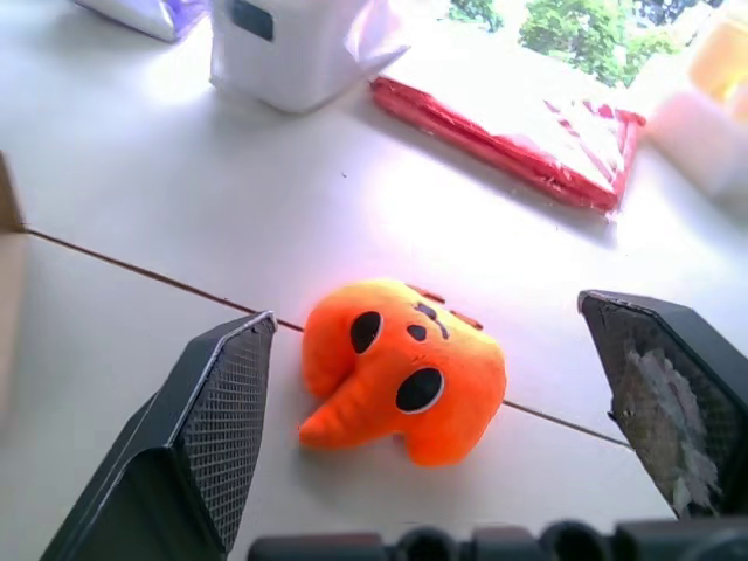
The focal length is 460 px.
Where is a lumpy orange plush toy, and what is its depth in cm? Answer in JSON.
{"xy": [399, 365], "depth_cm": 17.4}
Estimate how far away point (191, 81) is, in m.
0.325
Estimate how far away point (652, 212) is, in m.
0.390
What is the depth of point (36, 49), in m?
0.300
